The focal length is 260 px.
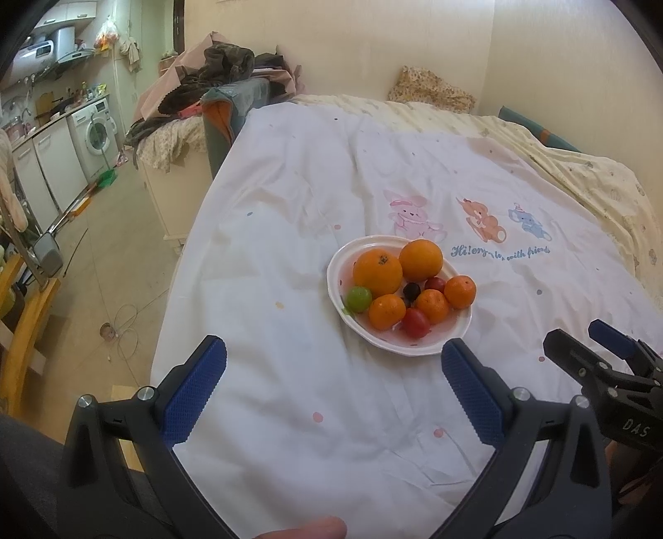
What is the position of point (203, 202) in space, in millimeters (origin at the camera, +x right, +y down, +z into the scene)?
(-218, -107, 380)

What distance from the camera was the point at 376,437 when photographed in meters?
0.20

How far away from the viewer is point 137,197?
4.372 ft

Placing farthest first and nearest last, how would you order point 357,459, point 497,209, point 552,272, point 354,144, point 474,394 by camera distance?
1. point 354,144
2. point 497,209
3. point 552,272
4. point 357,459
5. point 474,394

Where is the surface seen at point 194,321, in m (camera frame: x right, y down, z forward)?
(-0.166, 0.066, 0.269)

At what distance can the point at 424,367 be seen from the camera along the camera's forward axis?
0.842 feet

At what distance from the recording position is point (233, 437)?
0.17m

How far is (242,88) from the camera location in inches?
17.19

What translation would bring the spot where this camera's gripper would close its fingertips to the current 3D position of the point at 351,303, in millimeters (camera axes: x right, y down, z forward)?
(21, 7, 158)

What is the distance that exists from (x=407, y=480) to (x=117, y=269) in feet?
4.50

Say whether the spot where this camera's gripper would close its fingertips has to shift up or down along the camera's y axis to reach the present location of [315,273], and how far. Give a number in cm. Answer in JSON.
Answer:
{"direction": "up", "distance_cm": 2.6}

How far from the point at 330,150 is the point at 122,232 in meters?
1.33

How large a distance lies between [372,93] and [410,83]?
10.23 inches

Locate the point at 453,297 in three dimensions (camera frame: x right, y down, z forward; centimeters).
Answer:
(15.0, 3.9, 29.3)

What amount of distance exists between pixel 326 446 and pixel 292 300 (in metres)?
0.16

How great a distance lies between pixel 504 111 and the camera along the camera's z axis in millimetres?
1120

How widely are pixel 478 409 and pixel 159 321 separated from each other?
100.0 cm

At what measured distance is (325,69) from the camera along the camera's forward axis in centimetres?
119.9

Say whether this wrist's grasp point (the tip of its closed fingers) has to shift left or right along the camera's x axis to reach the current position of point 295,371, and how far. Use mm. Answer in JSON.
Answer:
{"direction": "left", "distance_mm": 36}

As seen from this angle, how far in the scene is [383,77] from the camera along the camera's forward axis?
1289 mm

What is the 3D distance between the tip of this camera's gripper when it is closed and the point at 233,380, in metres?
0.14

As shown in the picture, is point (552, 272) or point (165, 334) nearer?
point (165, 334)

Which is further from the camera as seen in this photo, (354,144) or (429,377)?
(354,144)

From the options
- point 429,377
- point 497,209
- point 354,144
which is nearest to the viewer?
point 429,377

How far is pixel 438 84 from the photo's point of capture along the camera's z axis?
4.151 ft

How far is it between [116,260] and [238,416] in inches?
51.16
